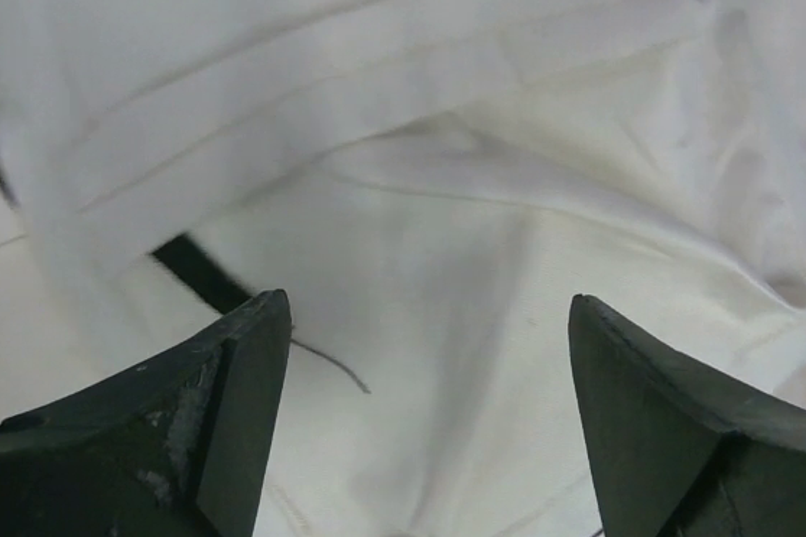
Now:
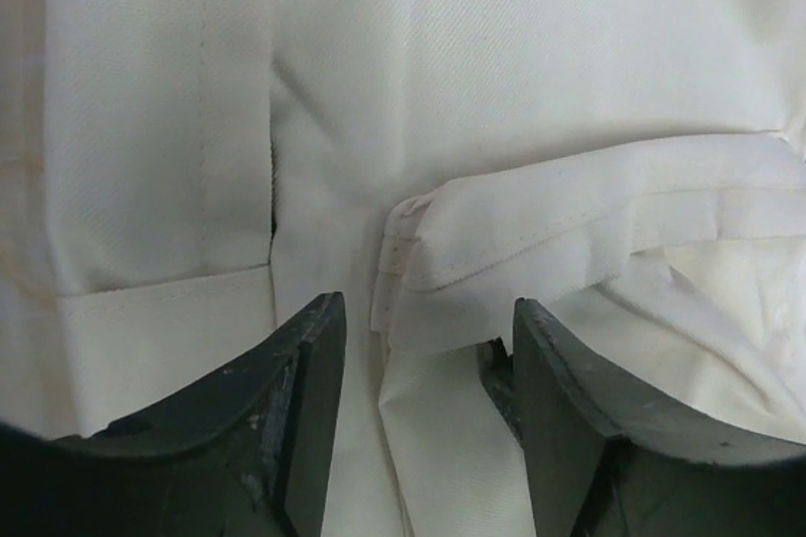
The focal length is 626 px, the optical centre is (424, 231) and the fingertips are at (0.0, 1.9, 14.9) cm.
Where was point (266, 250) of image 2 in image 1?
[16, 222]
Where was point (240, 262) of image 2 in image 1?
out of view
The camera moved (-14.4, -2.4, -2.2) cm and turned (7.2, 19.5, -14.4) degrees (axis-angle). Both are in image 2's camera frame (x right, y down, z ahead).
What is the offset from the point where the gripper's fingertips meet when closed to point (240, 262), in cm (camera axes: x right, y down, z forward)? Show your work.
In image 1: out of view, so can't triangulate
Estimated depth ≈ 15.2 cm
Right of the camera = (x - centre x) * depth / focal length = (240 - 424) * 15.2 / 626 = -4.5 cm
Down from the camera = (y - centre y) * depth / focal length = (262 - 231) * 15.2 / 626 = 0.8 cm
From the fingertips = (right, down, depth) - fingertips = (-4.5, 0.8, 15.2) - (0.0, 1.9, 14.9) = (-4.5, -1.1, 0.3) cm
Would closing now pinch that exact spot? maybe
